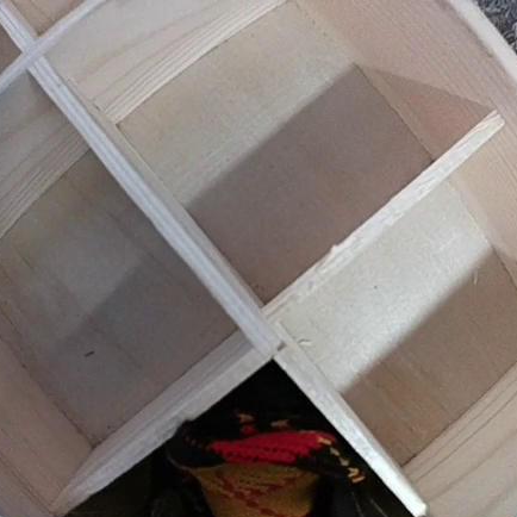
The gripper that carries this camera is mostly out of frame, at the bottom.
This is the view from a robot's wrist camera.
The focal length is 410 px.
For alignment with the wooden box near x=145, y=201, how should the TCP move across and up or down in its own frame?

left by 19 mm, then up by 70 mm

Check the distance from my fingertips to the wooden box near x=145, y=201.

approximately 73 mm

